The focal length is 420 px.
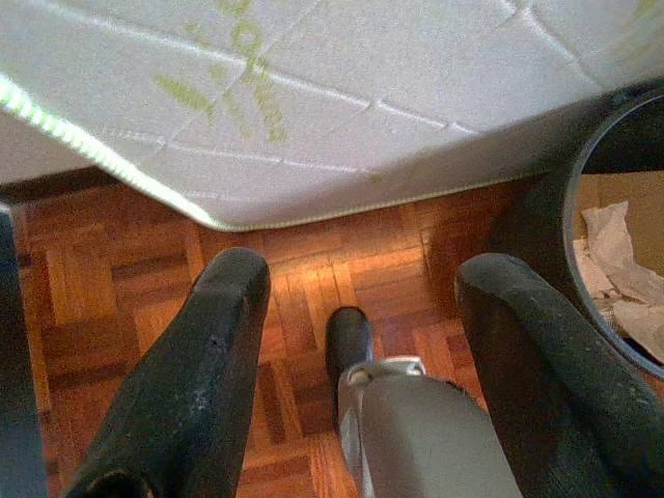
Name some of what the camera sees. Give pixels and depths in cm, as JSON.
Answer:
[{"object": "floor", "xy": [125, 279], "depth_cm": 65.6}]

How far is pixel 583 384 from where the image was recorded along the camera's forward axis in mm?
61

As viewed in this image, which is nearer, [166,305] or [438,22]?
[438,22]

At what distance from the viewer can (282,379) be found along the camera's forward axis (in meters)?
0.65

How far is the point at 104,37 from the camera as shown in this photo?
0.18m

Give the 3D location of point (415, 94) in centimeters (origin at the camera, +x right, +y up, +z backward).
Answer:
(5.1, 9.8, -27.0)

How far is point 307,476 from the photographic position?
0.62m

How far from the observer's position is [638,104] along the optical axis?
365 millimetres

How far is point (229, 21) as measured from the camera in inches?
7.20

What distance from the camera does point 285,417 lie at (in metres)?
0.64

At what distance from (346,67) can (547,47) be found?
0.12m

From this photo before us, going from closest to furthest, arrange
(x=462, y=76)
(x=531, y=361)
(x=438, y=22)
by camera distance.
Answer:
(x=531, y=361)
(x=438, y=22)
(x=462, y=76)

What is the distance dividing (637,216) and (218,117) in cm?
45.9

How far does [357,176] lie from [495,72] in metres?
0.19

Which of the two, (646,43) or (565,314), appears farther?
(646,43)

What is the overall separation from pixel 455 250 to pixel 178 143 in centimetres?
47.7

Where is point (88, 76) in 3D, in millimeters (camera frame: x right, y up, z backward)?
(-122, 85, -207)

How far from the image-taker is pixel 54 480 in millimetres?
622
